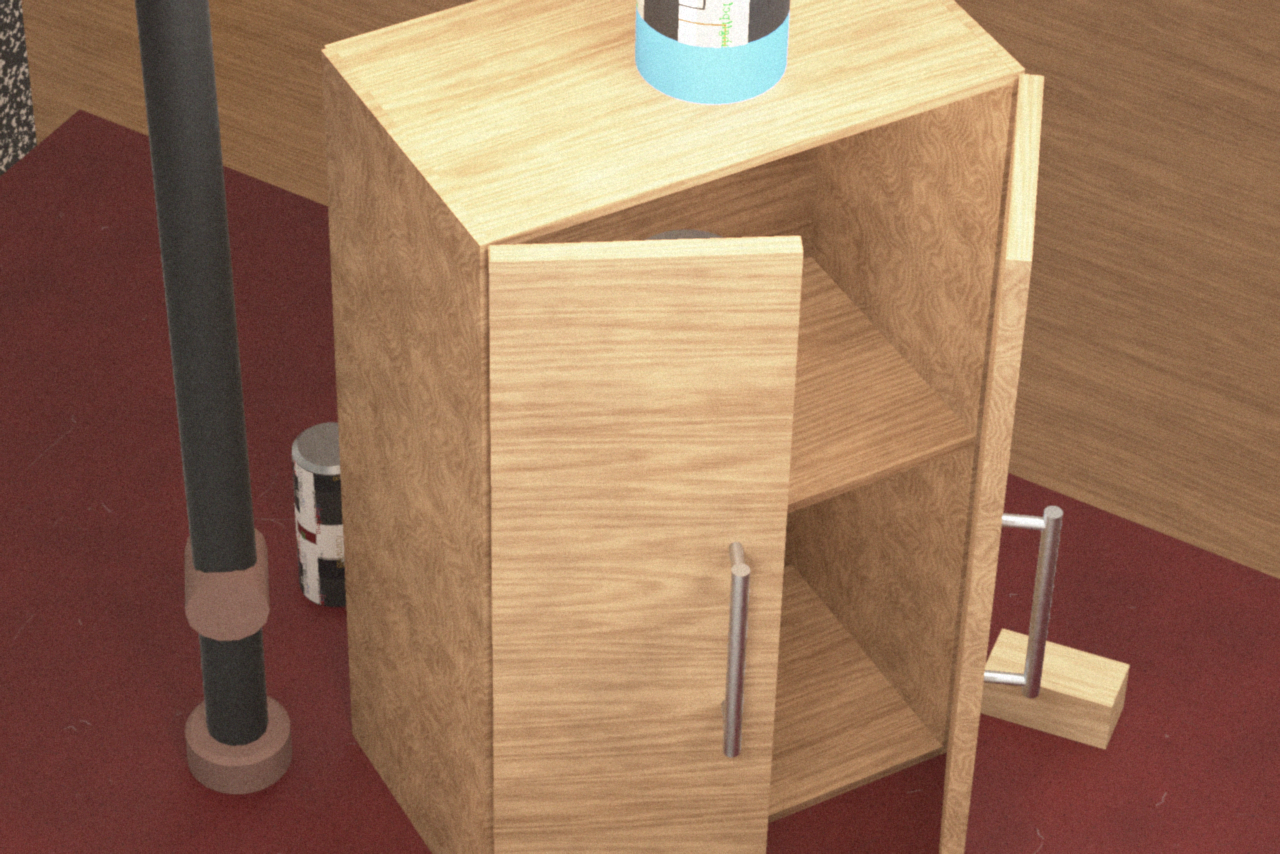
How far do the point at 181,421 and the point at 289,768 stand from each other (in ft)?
1.05

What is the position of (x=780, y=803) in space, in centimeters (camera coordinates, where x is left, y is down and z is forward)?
(-9.3, 25.0, 248.7)

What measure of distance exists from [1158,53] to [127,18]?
49.06 inches

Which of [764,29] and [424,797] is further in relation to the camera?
[424,797]

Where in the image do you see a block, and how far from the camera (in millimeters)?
(1066, 691), 2521 millimeters

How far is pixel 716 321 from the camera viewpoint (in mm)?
2058

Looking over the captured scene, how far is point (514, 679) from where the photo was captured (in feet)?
7.33

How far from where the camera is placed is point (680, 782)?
2.30m

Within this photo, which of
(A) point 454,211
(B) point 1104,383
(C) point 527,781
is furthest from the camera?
(B) point 1104,383

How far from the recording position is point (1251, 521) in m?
3.89

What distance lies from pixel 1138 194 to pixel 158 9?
2.37 metres

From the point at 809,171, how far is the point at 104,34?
7.309 feet

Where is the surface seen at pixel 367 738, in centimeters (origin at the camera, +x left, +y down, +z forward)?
(18.3, 20.9, 250.8)

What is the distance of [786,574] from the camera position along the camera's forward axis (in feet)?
8.70

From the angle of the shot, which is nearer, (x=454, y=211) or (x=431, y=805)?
(x=454, y=211)

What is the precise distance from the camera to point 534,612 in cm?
219.7

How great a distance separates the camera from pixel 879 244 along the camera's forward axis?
2.38 m

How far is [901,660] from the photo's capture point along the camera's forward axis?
100.18 inches
